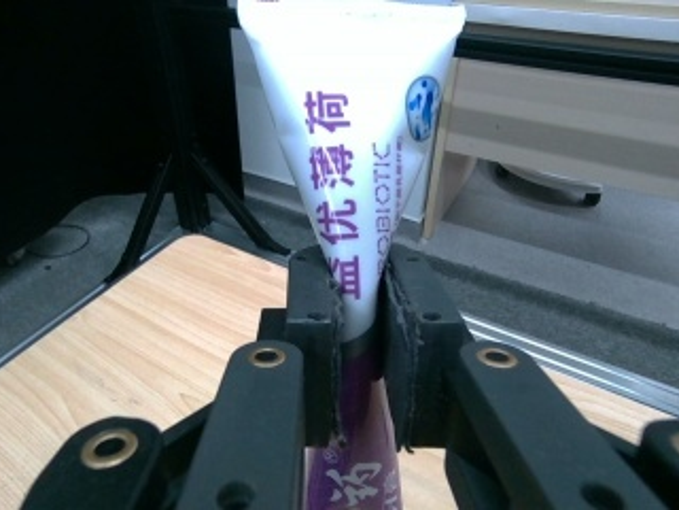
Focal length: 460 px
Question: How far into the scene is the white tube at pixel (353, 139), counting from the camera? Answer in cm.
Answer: ~7.9 centimetres

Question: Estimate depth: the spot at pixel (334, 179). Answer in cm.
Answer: ~8.1 centimetres

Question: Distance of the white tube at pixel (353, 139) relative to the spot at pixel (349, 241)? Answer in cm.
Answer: ~1.8 centimetres

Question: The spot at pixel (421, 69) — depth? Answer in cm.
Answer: ~7.9 centimetres

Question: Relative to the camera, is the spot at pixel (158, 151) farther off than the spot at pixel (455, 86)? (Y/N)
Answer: Y

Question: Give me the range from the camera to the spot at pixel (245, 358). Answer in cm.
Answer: ~6.8 centimetres

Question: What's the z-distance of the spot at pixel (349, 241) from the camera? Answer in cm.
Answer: ~8.6 centimetres

